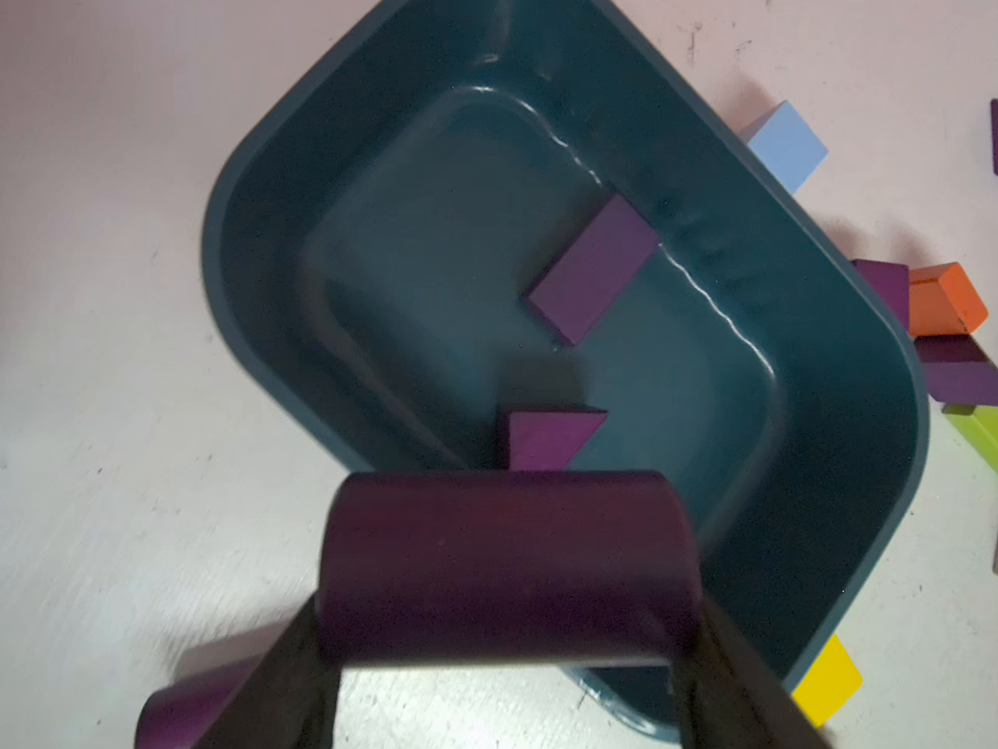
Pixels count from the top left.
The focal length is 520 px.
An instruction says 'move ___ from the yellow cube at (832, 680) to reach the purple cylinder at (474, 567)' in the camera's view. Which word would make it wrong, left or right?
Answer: right
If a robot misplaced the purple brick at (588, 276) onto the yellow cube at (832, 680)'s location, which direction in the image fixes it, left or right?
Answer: left
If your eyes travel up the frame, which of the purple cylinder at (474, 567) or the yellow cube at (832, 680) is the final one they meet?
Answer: the purple cylinder
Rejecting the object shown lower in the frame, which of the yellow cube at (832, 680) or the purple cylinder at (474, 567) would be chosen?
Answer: the purple cylinder
